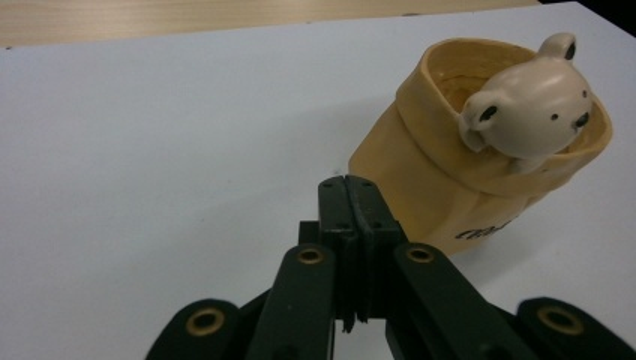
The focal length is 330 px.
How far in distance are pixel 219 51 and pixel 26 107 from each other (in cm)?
11.8

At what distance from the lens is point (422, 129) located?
0.12 meters

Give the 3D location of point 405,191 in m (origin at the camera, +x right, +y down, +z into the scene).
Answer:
(0.033, 0.004, 0.122)

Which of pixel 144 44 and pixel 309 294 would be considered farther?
pixel 144 44

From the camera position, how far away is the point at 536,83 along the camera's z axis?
8.7 centimetres

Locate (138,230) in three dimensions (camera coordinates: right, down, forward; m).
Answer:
(-0.079, 0.022, 0.143)

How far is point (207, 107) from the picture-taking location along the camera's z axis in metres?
0.20

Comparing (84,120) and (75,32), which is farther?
(75,32)

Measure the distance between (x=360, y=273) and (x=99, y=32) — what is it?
10.84 inches

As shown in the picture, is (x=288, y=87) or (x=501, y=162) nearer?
(x=501, y=162)

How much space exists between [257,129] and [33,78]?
5.05 inches

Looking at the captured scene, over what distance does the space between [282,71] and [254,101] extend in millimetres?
40

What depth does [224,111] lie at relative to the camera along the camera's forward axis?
0.650ft

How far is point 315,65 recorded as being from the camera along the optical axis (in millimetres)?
247

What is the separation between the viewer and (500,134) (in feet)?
0.30

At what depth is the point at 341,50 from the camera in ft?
0.88

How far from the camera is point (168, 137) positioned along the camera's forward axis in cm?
17.7

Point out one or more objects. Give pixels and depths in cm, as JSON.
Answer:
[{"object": "tan pot", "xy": [450, 186], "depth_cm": 12.1}]
